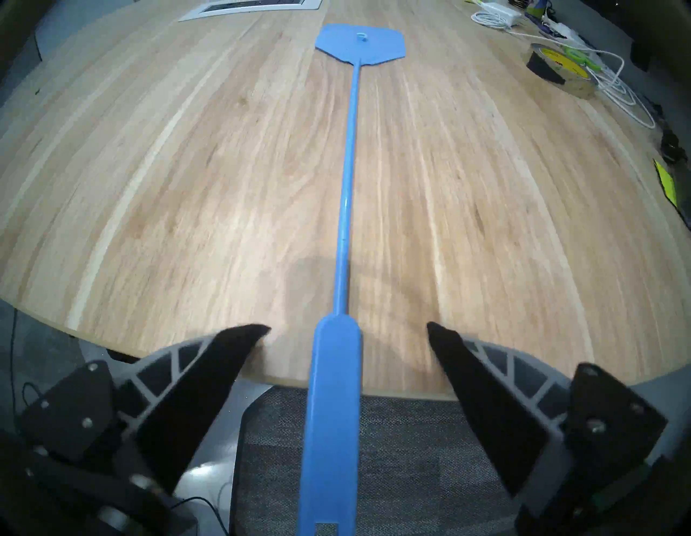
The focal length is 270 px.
Which is nearer to us in this shot, point <332, 375> or the long blue plastic fly swatter at <346, 209>?
A. point <332, 375> B. the long blue plastic fly swatter at <346, 209>
A.
Point <574, 175> is less than 80 millimetres from camera, true?
A. No B. Yes
A.
Of the two, point <411, 49> and point <317, 300>, which one is farther back?
A. point <317, 300> B. point <411, 49>
B.
Depth check: is point <538, 248> in front of point <113, 387> from the camera's point of view?
A. Yes B. No
B.
How far away does point <324, 214> sit from the point where this was shot?
A. 155 millimetres B. 31 millimetres C. 53 millimetres D. 91 millimetres
A.
Distance from the long blue plastic fly swatter at <346, 209> to point <113, 387>?
A. 133 millimetres B. 63 millimetres C. 92 millimetres
A.
